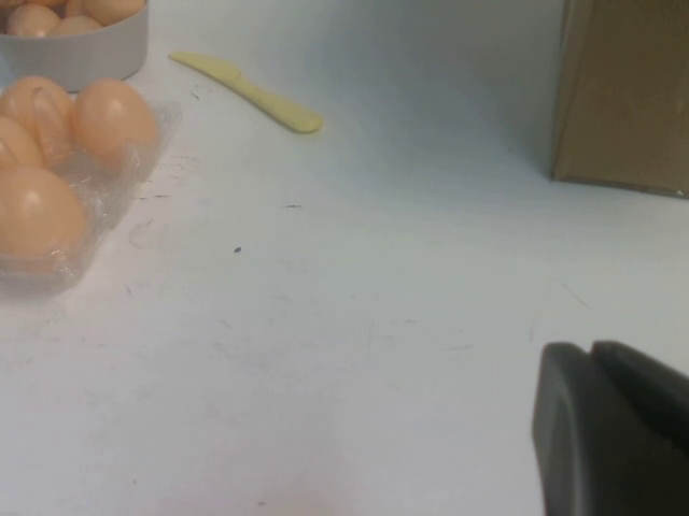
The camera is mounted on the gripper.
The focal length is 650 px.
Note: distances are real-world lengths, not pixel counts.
Query: How far are the spot at pixel (348, 137) and the spot at pixel (224, 307) from each other?
Result: 159 mm
Query: The spot at pixel (224, 307) closer than 600 mm to the lens? Return a boolean.
Result: true
Query: The spot at pixel (581, 302) is less than 700 mm from camera, true? Return a boolean.
Result: true
Query: dist the spot at pixel (238, 214) to the spot at pixel (156, 461)?
Result: 152 mm
Query: the depth at the spot at pixel (156, 461)?
Result: 247 mm
Query: Between the spot at pixel (621, 153) and the spot at pixel (348, 137), what's closest to the camera?
Result: the spot at pixel (621, 153)
Query: The spot at pixel (581, 302) and the spot at pixel (621, 153): distance?
Result: 101 mm
